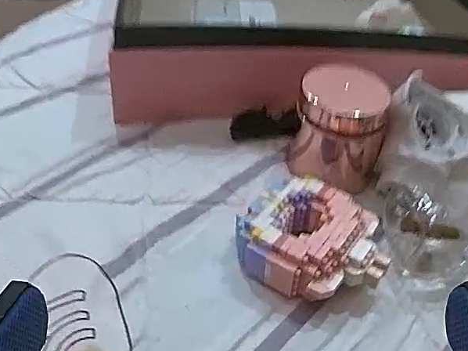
<question>Is the pastel brick-built block model at (303, 240) narrow enough to go between the gripper's fingers at their full opening of 9 centimetres? Answer in JSON.</question>
<answer>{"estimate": true}</answer>
<question>I'm trying to figure out the layout here. Is the rose-gold jar at (342, 106) on the left or the right of the shallow box at (243, 38) in the photo? Answer in JSON.</question>
<answer>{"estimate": "right"}</answer>
<question>To get the rose-gold jar at (342, 106) to the shallow box at (243, 38), which way does it have to go in the frame: down or up? Answer in JSON.</question>
<answer>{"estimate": "up"}</answer>
<question>In the image, should the pastel brick-built block model at (303, 240) move up or down to reach the rose-gold jar at (342, 106)? Answer in JSON.</question>
<answer>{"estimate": "up"}</answer>
